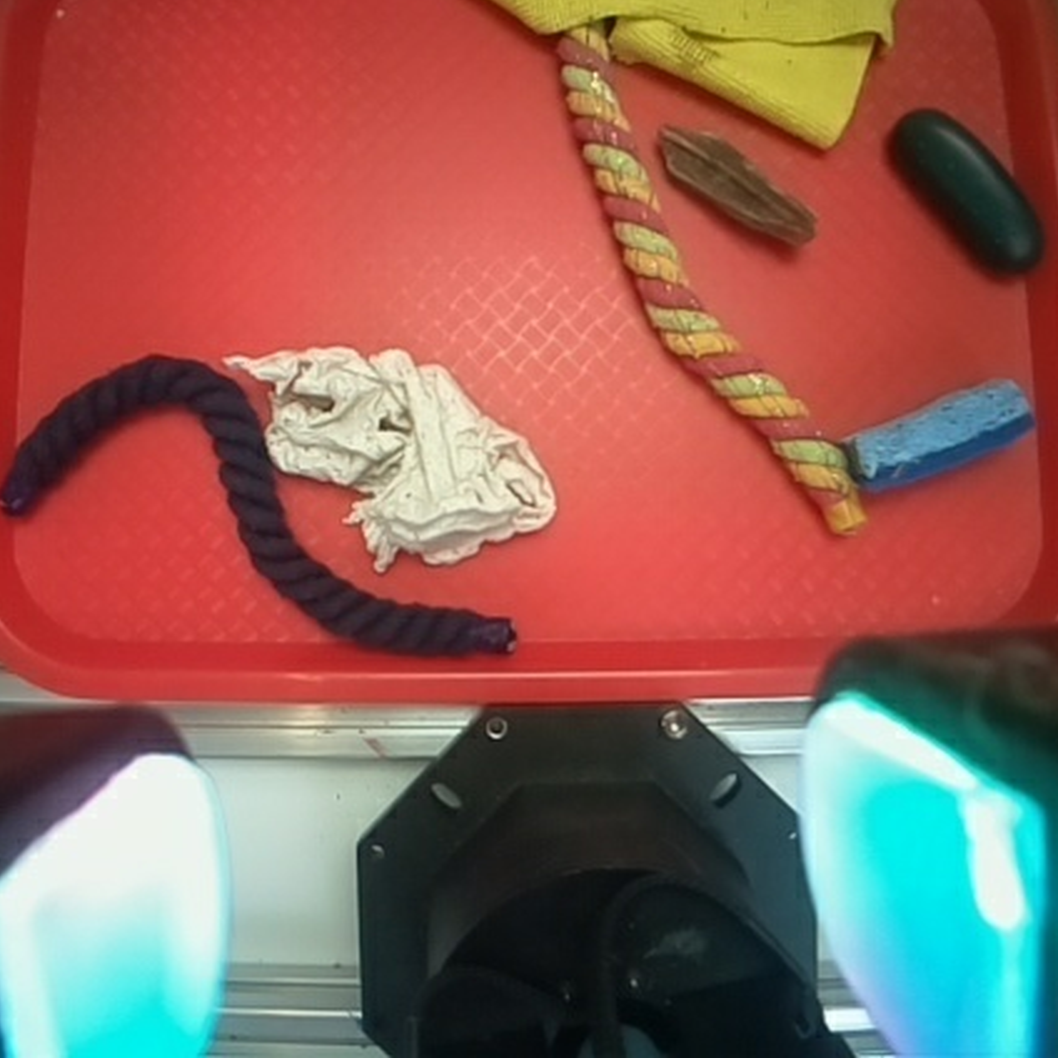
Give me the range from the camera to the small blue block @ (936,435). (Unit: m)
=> 0.275
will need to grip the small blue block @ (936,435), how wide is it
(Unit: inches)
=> 0.9
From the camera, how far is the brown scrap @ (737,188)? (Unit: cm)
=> 28.5
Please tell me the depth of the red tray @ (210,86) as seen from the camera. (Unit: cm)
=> 29.4
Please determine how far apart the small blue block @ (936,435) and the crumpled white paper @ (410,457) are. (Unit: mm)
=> 177
